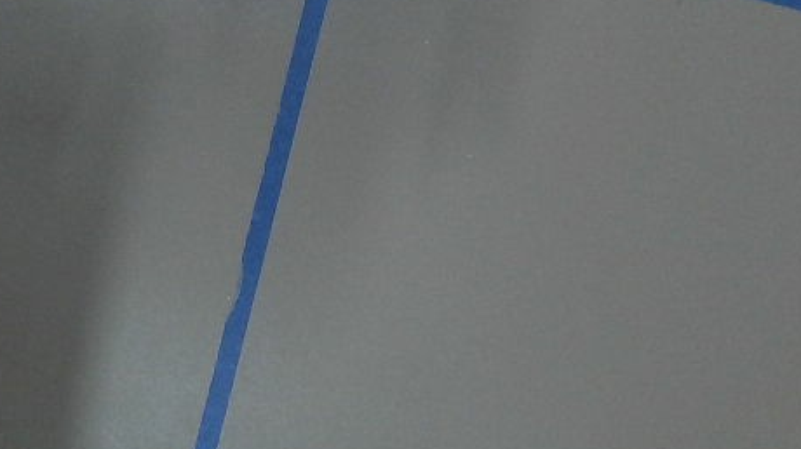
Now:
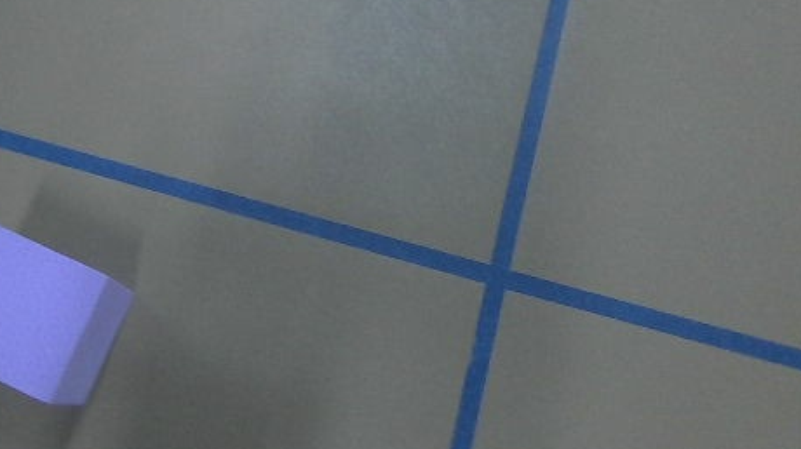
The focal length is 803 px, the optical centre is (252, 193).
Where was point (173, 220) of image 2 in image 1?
out of view
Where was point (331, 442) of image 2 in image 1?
[163, 67]
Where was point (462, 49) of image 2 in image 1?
out of view
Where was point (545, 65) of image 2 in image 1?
out of view
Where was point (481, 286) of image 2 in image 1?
out of view
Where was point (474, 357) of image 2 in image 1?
out of view
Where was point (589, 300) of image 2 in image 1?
out of view
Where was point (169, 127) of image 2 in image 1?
out of view
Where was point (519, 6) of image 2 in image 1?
out of view
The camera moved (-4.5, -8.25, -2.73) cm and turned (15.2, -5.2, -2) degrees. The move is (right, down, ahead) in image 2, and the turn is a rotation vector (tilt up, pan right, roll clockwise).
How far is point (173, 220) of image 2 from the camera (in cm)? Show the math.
Same point in image 1: out of view, so can't triangulate
Depth by eye ~ 42.4 cm
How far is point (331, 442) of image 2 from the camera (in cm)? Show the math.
Same point in image 1: (163, 67)
Lens distortion: small
Corrected for the turn = (163, 67) rotated by (-15.2, 5.2, 2) degrees = (238, 280)
Disparity in y = 280 - 442 = -162 px
Pixels from centre = 280 - 193 = 87 px
Depth = (focal length * move down - pixels from centre * move ahead) / disparity = (803 * (-8.25) - 87 * (-2.73)) / (-162) = (-6624.75 - (-237.51)) / (-162) = -6387.24 / (-162) = 39.4 cm
